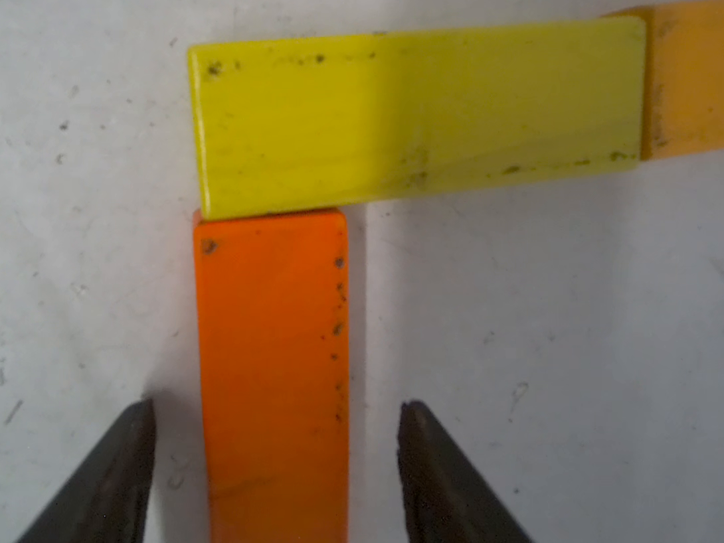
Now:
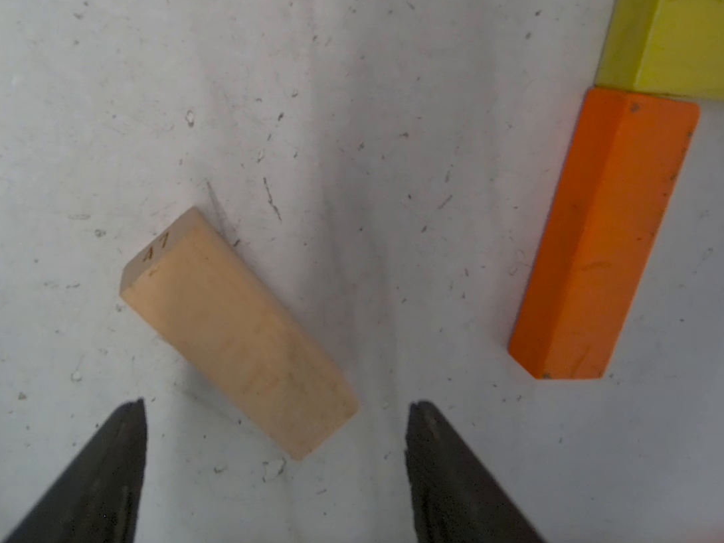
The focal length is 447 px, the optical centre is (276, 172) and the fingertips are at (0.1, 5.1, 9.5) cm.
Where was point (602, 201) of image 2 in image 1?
[219, 394]
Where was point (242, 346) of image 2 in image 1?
out of view
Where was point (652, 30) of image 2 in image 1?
[201, 127]
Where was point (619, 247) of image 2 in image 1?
[281, 451]
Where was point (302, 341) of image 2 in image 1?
out of view
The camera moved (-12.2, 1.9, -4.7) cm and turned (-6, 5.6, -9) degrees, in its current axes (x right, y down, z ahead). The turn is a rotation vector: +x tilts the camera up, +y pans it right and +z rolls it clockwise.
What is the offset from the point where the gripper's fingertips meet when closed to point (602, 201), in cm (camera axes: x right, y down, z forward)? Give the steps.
Same point in image 1: (219, 394)
Lens distortion: small
Corrected for the turn = (219, 394) rotated by (6, -5.6, 9) degrees = (148, 328)
Shift in x = 148 − 602 = -454 px
Pixels from centre = 148 − 276 = -128 px
Depth = (focal length × move right − pixels from centre × move ahead) / shift = (447 × (-12.2) − (-128) × (-4.7)) / (-454) = (-5453.4 − 601.6) / (-454) = -6055 / (-454) = 13.3 cm
Right of the camera = (x − centre x) × depth / focal length = (602 − 276) × 13.3 / 447 = 9.7 cm
Down from the camera = (y − centre y) × depth / focal length = (201 − 172) × 13.3 / 447 = 0.9 cm
Offset = (right, down, depth) − fingertips = (9.7, 0.9, 13.3) − (0.1, 5.1, 9.5) = (9.6, -4.2, 3.8) cm
Would the fingertips close on that exact spot? no
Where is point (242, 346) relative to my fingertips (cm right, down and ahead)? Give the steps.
Same point in image 1: out of view, so can't triangulate
Depth by eye ≈ 12.0 cm
Right of the camera ≈ -0.9 cm
Down from the camera ≈ 4.4 cm
Offset = (right, down, depth) − fingertips = (-0.9, 4.4, 12.0) − (0.1, 5.1, 9.5) = (-1.0, -0.7, 2.5) cm
Would the fingertips close on that exact spot? no
